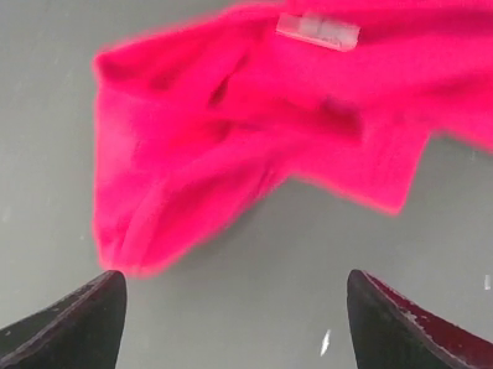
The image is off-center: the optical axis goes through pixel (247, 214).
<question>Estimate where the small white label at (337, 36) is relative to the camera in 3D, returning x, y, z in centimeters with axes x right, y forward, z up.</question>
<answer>(3.3, 17.7, 6.5)</answer>
